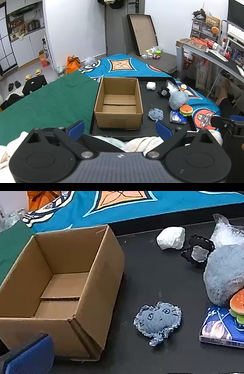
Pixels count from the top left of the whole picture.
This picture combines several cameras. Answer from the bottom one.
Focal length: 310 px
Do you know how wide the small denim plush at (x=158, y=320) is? About 6.3 centimeters.
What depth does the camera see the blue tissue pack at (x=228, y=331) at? The camera is 38.3 centimeters from the blue tissue pack at (x=228, y=331).
